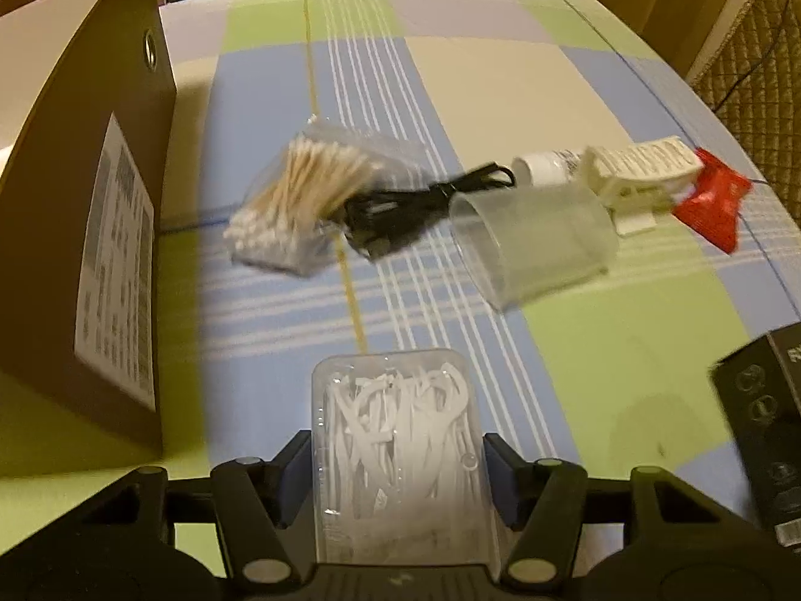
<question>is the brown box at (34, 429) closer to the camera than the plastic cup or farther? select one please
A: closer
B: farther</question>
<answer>A: closer</answer>
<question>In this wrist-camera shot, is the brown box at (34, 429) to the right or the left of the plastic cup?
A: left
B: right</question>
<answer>A: left</answer>
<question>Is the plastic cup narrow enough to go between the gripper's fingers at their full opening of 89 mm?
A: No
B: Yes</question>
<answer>B: Yes</answer>
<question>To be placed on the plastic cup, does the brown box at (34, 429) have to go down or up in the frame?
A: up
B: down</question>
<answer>A: up</answer>
